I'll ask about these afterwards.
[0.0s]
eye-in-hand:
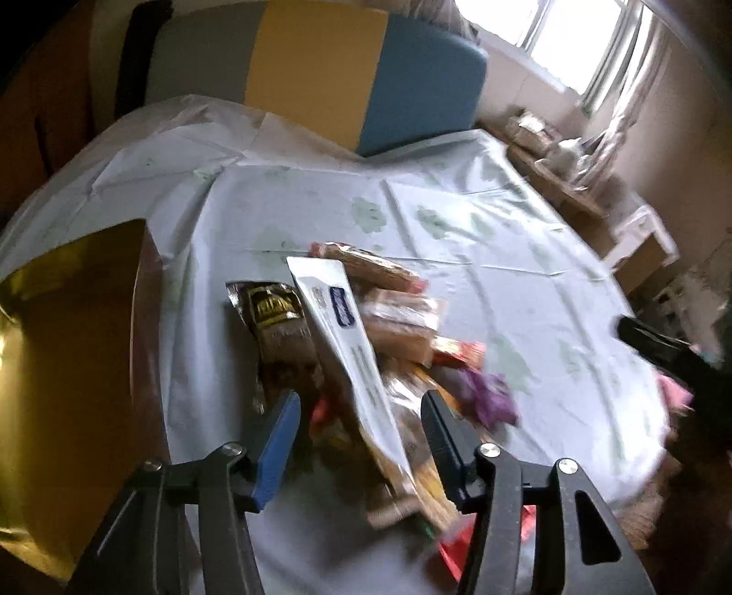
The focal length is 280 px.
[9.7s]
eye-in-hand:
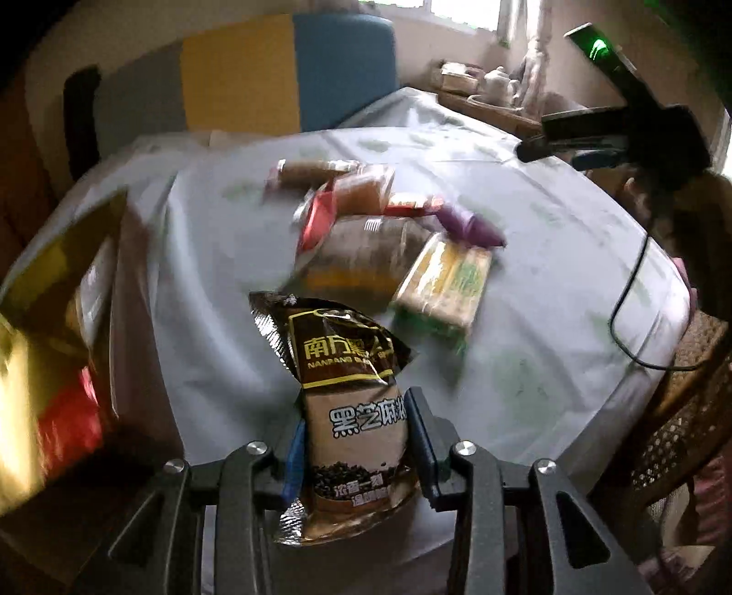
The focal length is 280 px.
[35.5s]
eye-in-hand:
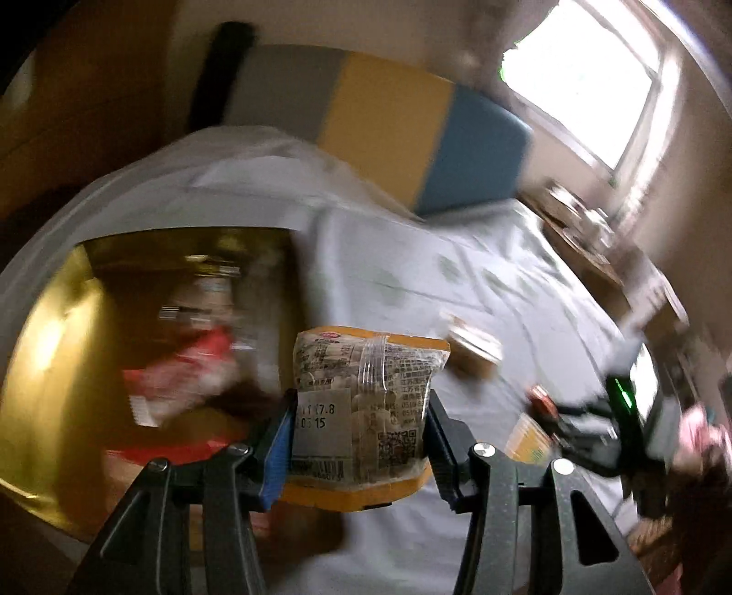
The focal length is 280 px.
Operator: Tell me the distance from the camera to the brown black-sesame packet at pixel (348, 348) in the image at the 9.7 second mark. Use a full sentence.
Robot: The distance from the camera to the brown black-sesame packet at pixel (348, 348) in the image at the 9.7 second mark is 10.8 cm.
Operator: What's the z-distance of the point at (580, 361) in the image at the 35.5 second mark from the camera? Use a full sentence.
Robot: The point at (580, 361) in the image at the 35.5 second mark sits 37.3 cm from the camera.
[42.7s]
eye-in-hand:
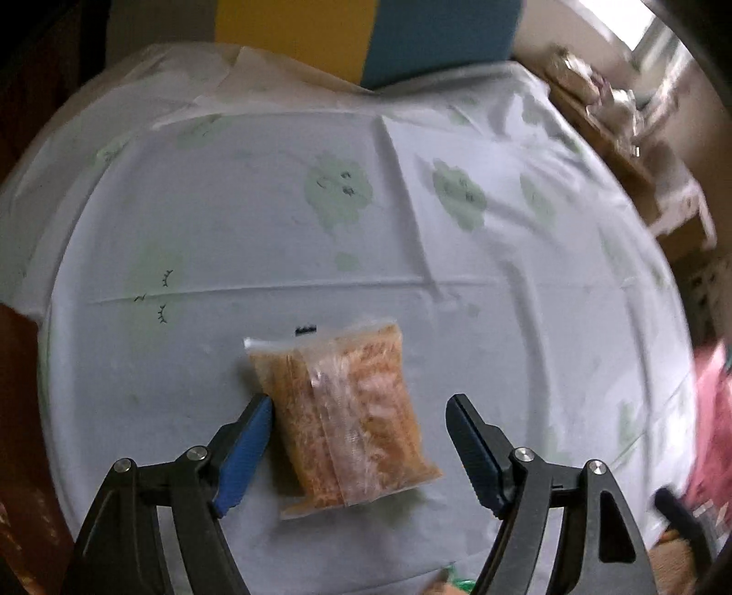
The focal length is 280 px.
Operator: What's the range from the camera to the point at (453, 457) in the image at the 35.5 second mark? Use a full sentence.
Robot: The point at (453, 457) in the image at the 35.5 second mark lies at roughly 7.4 cm from the camera.
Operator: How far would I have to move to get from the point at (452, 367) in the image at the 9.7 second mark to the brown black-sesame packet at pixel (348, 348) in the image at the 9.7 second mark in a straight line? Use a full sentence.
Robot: A straight line from the point at (452, 367) in the image at the 9.7 second mark to the brown black-sesame packet at pixel (348, 348) in the image at the 9.7 second mark would be 7.3 cm long.
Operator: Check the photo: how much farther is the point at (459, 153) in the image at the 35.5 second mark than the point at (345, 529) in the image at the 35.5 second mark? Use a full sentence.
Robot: Compared with the point at (345, 529) in the image at the 35.5 second mark, the point at (459, 153) in the image at the 35.5 second mark is farther from the lens by 64.7 cm.
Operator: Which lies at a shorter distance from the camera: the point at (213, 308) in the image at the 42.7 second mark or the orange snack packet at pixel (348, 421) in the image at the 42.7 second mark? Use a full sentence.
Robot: Of the point at (213, 308) in the image at the 42.7 second mark and the orange snack packet at pixel (348, 421) in the image at the 42.7 second mark, the one in front from the camera's view is the orange snack packet at pixel (348, 421) in the image at the 42.7 second mark.
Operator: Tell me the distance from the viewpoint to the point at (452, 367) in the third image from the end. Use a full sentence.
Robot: The distance between the lens and the point at (452, 367) in the third image from the end is 15.2 cm.
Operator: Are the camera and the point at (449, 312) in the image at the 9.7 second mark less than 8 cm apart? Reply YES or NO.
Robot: NO
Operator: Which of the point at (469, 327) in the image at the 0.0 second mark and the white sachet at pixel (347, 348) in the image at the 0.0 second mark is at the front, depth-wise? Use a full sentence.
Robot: In the comparison between the point at (469, 327) in the image at the 0.0 second mark and the white sachet at pixel (347, 348) in the image at the 0.0 second mark, the closer to the camera is the white sachet at pixel (347, 348) in the image at the 0.0 second mark.
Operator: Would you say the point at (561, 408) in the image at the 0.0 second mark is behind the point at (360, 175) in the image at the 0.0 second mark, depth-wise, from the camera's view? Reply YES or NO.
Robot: NO
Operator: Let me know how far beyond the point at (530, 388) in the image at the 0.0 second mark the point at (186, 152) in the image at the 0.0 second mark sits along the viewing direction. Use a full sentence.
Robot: Behind the point at (530, 388) in the image at the 0.0 second mark, at a greater camera distance, sits the point at (186, 152) in the image at the 0.0 second mark, by 9.7 cm.
